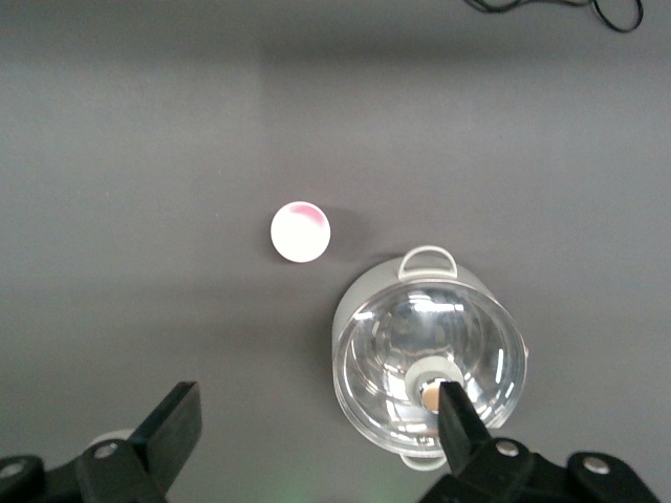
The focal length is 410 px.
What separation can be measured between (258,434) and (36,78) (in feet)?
2.071

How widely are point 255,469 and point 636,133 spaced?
31.16 inches

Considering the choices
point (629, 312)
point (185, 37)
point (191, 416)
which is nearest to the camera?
point (191, 416)

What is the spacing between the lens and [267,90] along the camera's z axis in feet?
1.853

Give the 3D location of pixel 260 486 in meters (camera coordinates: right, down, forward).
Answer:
(-0.135, 0.405, 0.696)

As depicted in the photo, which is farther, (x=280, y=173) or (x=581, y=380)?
(x=581, y=380)

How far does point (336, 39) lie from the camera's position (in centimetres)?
55.0

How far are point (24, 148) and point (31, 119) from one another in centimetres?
4.3

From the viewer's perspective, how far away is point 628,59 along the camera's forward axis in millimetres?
551

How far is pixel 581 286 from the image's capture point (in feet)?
2.020

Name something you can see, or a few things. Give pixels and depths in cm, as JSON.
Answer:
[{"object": "pot", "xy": [431, 362], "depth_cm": 46.7}]

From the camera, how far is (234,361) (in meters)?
0.648

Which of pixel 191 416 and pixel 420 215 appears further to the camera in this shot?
pixel 420 215

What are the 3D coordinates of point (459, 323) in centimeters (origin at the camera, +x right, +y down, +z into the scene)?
(17.8, 10.3, 59.4)

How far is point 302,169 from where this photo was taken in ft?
1.924

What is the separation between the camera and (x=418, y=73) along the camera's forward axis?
55.8 centimetres

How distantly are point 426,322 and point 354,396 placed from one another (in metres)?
0.167

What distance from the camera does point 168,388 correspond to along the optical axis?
66.0 cm
